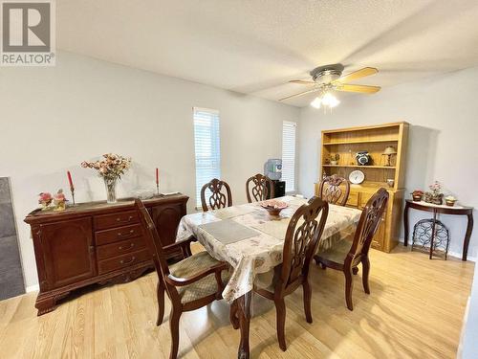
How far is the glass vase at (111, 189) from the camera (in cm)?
218.2
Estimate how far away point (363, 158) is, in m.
3.316
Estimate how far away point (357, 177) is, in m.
3.486
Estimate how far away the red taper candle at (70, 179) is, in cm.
203.6
